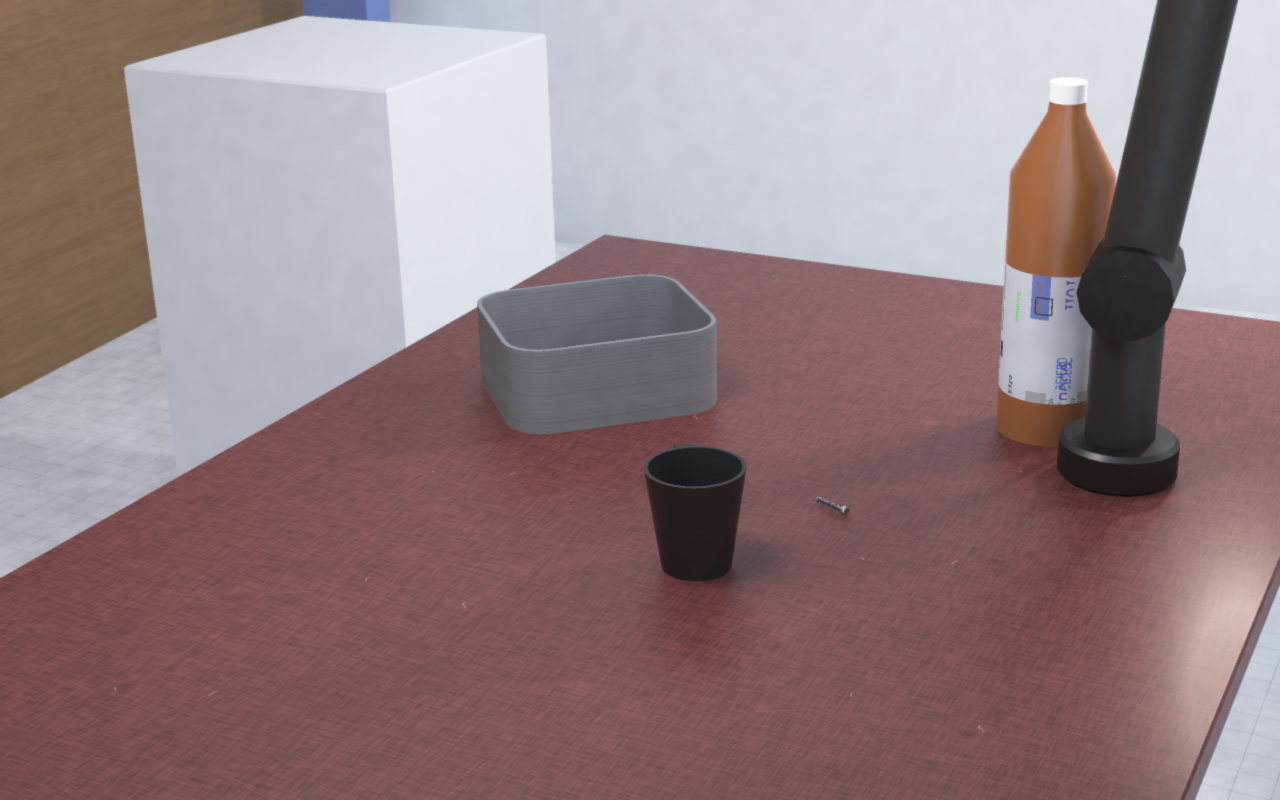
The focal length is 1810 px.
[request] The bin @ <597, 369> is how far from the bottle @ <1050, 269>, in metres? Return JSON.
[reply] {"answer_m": 0.40}
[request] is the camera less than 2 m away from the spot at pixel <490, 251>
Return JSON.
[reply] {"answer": false}
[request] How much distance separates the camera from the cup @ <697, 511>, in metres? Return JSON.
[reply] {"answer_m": 1.33}
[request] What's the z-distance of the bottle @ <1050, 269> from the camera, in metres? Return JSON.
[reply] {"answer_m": 1.52}
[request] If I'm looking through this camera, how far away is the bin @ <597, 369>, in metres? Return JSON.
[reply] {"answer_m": 1.62}
